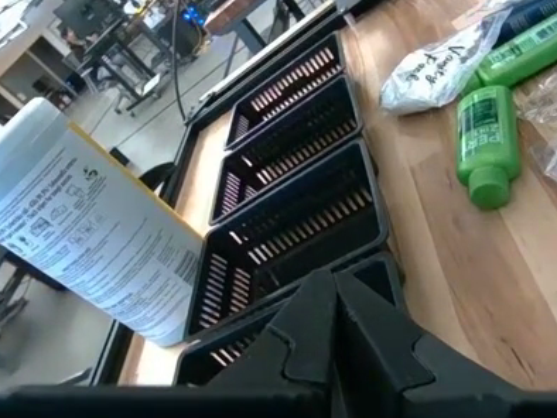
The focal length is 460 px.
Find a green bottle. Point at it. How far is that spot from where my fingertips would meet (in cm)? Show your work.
Where the fingertips would meet: pixel (335, 301), depth ~ 11.0 cm
Green bottle: pixel (489, 165), depth ~ 27.7 cm
Forward = object depth - fingertip depth = 27.7 - 11.0 = 16.7 cm
Right of the fingertips ~ 10.9 cm
Down from the fingertips ~ -5.3 cm
Total distance = sqrt(forward**2 + right**2 + down**2) = sqrt(16.7**2 + 10.9**2 + (-5.3)**2) = 20.6 cm
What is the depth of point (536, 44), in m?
0.323
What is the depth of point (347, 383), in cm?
8.8
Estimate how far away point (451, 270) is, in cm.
27.1
